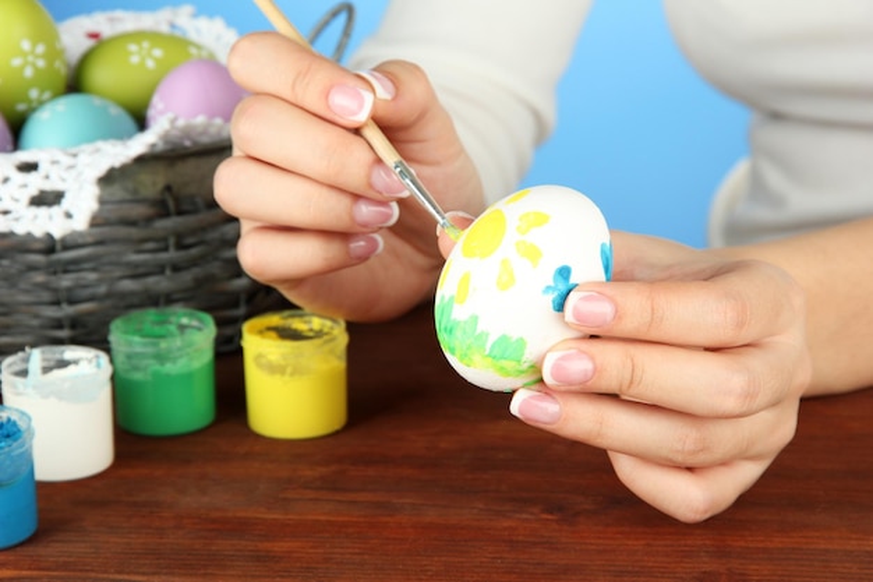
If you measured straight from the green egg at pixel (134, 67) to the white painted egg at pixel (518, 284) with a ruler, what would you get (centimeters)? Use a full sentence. The segment joining the green egg at pixel (134, 67) and the white painted egg at pixel (518, 284) has a length of 27.7 cm.
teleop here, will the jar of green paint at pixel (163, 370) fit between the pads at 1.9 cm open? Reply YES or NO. NO
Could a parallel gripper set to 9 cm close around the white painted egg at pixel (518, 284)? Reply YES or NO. YES
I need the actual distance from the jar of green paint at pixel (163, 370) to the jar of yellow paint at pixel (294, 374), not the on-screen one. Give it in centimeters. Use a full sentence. From the jar of green paint at pixel (163, 370) to the jar of yellow paint at pixel (294, 374) it is 4.4 cm.
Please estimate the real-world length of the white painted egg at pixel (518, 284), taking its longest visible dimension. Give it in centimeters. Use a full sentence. A ruler laid along the white painted egg at pixel (518, 284) would read about 6.2 cm.
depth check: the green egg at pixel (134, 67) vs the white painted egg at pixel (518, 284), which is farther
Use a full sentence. From the camera's viewpoint, the farther of the green egg at pixel (134, 67) and the white painted egg at pixel (518, 284) is the green egg.
